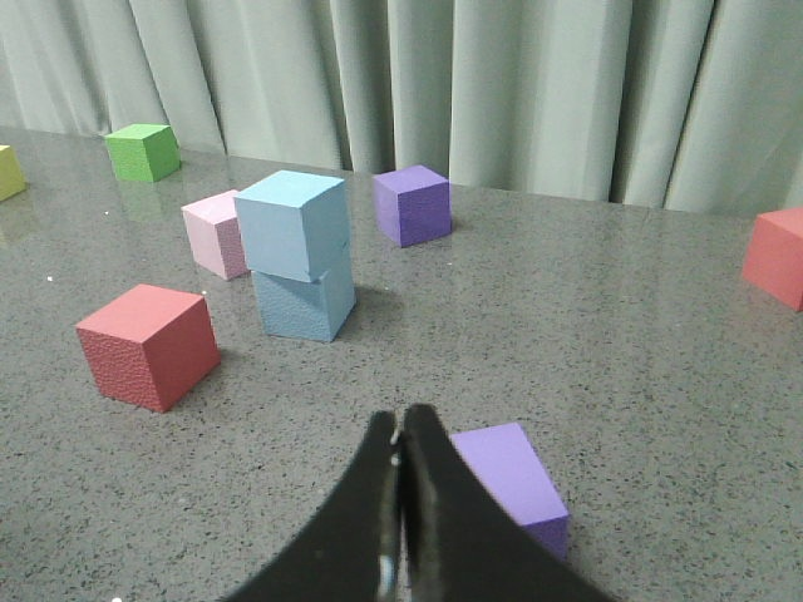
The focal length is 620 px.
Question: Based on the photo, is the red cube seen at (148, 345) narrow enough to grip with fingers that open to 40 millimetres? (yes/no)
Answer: No.

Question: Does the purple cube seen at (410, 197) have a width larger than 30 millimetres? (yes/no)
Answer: Yes.

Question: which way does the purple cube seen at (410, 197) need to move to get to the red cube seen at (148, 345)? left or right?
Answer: Left.

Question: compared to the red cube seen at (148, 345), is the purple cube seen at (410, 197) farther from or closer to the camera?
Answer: Farther.

